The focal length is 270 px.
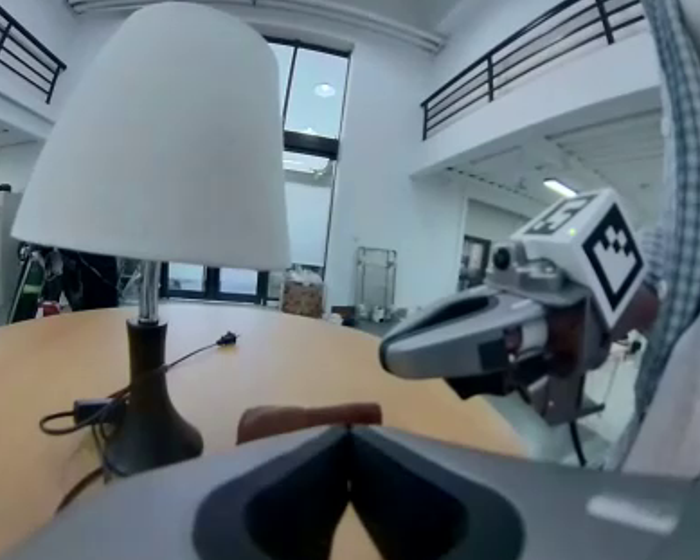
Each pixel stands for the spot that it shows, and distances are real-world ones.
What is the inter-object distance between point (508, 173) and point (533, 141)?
112.8 centimetres

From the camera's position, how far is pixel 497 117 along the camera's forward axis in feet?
7.915

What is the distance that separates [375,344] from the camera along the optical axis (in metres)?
0.640

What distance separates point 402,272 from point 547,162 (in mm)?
2531

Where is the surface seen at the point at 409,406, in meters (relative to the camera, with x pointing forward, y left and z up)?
(0.370, -0.088, -0.184)

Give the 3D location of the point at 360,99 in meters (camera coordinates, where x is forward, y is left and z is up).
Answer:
(3.678, -0.179, 2.698)

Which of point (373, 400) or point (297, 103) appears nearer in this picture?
point (373, 400)

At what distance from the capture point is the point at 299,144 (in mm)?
3810

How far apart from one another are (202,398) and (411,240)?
404.6 centimetres

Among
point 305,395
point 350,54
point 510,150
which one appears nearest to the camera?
point 305,395

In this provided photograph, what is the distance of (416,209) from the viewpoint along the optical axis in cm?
407.3

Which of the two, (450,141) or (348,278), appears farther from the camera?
(348,278)

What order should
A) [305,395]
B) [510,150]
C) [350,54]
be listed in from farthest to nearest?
[350,54], [510,150], [305,395]

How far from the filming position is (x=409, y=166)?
3.960 metres

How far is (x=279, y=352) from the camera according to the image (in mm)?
513

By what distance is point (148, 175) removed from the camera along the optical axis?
0.120 metres

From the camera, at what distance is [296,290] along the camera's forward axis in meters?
3.686

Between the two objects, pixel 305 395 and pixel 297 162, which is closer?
pixel 305 395

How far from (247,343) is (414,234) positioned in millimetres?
3870

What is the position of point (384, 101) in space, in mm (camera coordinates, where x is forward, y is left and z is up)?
(3741, -534, 2716)

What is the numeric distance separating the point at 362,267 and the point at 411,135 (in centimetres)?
216.9

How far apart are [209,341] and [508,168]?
426.4 cm

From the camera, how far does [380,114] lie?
376.4 centimetres
